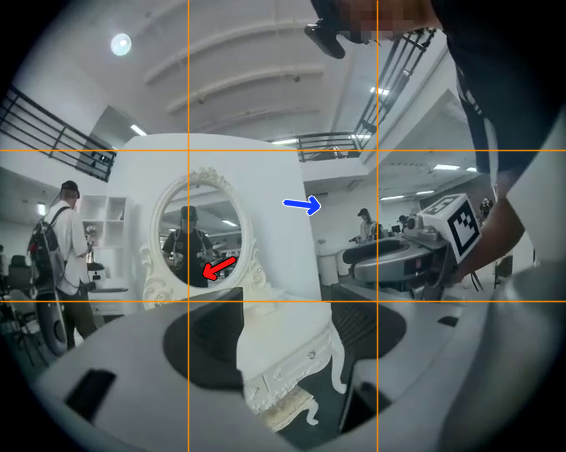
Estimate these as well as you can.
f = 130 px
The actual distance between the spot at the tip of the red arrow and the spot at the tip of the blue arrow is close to 3.50 m.
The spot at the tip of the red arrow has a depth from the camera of 0.62 m.
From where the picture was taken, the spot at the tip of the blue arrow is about 3.75 m away.
